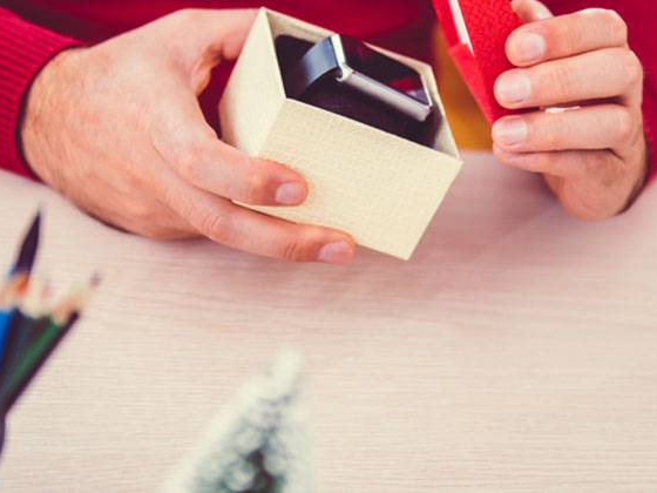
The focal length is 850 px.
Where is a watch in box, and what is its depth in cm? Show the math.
Pixel: (357, 85)
Edge pixels: (276, 48), (433, 121)
Apparent size = √((433 - 276)² + (121 - 48)²) = 173 px
Physical size ≈ 7.0 cm
Distance from the camera = focal length × physical size / apparent size = 850 × 7.0 / 173 = 34.4 cm
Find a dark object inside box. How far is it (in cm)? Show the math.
Pixel: (354, 98)
Edge pixels: (276, 53), (435, 132)
Apparent size = √((435 - 276)² + (132 - 53)²) = 178 px
Physical size ≈ 7.2 cm
Distance from the camera = focal length × physical size / apparent size = 850 × 7.2 / 178 = 34.4 cm
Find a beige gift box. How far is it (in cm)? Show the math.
Pixel: (337, 149)
Edge pixels: (236, 67), (428, 222)
Apparent size = √((428 - 236)² + (222 - 67)²) = 247 px
Physical size ≈ 10.2 cm
Distance from the camera = focal length × physical size / apparent size = 850 × 10.2 / 247 = 35.1 cm
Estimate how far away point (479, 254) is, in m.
0.435
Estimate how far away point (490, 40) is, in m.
0.352
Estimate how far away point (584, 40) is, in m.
0.374
